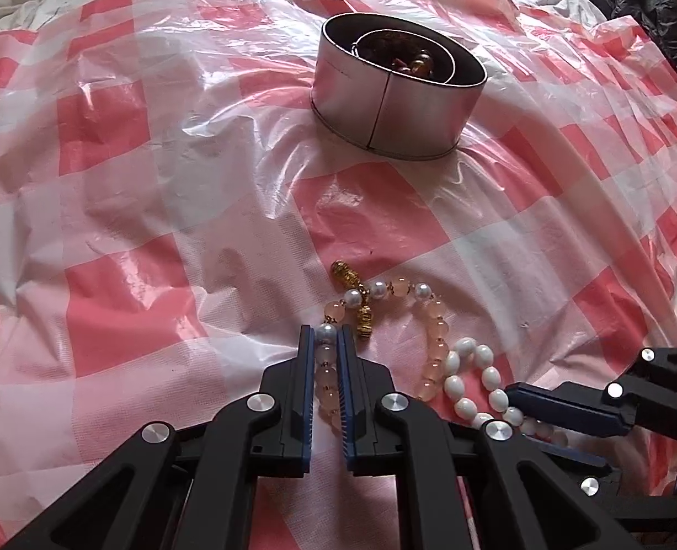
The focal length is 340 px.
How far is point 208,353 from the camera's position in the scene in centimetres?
11.1

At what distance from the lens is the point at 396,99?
14.3cm

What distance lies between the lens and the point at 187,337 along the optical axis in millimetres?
113

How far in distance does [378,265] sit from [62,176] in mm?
165

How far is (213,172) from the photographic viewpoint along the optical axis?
141mm

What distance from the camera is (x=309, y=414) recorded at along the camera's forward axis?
0.264 ft

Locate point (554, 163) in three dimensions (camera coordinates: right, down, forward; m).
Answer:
(0.142, -0.069, 0.180)

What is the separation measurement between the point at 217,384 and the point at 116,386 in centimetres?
3.7

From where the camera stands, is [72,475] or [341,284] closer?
[72,475]

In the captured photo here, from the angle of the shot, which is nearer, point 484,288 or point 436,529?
point 436,529

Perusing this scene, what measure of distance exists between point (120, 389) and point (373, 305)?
98mm

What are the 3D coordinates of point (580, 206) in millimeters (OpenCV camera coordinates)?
(155, -40, 174)

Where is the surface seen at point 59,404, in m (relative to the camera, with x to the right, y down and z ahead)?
(-0.095, 0.048, 0.082)

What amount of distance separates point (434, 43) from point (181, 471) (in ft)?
0.794

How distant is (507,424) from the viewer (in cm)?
7.0

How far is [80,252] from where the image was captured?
0.394 feet

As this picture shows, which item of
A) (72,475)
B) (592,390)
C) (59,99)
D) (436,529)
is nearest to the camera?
(436,529)

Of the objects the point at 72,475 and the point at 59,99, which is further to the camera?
the point at 59,99

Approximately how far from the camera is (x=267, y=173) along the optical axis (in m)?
0.144

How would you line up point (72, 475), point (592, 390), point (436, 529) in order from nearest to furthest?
1. point (436, 529)
2. point (72, 475)
3. point (592, 390)

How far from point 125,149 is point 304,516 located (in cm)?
17.6

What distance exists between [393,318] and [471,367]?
0.130 ft

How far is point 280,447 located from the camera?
7.1cm
